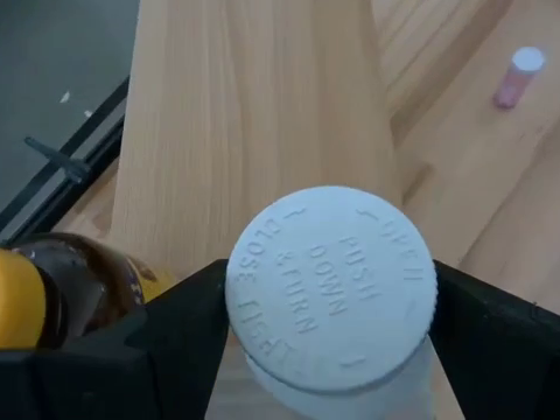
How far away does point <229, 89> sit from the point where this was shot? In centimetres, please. 28.1 cm.
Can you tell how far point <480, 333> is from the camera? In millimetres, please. 76 mm.
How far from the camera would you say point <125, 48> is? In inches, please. 67.3 in.
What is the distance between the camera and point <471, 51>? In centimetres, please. 41.1 cm.
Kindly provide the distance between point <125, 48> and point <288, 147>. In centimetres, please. 175.1 cm.
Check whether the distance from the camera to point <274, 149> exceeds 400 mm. Nope.
